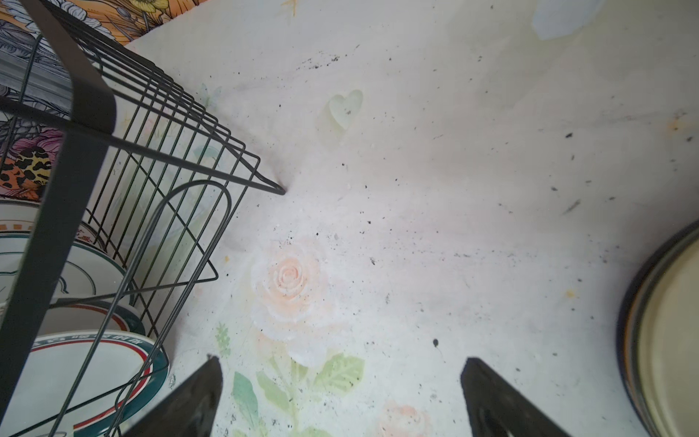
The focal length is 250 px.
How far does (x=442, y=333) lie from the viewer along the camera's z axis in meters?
0.18

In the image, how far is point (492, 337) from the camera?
0.17 metres

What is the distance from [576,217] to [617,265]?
32mm

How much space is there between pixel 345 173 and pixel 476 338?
0.15m

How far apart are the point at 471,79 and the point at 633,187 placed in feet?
0.38

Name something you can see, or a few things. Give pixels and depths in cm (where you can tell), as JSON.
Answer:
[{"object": "stacked plates", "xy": [667, 342]}, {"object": "floral mat", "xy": [378, 227], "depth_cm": 20.2}]

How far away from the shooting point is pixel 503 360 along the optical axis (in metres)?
0.16

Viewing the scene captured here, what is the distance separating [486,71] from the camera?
186 mm

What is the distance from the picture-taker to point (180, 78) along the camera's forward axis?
33.6 cm

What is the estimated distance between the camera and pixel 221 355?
260mm

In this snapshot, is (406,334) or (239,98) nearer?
(406,334)

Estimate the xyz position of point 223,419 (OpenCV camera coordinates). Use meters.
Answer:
(-0.137, 0.203, 0.251)

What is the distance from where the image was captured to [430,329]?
179mm

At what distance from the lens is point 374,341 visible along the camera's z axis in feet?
0.64

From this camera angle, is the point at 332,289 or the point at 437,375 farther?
the point at 332,289

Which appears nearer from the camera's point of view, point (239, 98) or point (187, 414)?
point (187, 414)

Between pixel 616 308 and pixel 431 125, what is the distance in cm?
15.5

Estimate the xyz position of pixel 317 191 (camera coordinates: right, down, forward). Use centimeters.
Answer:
(-3.1, -2.3, 23.0)
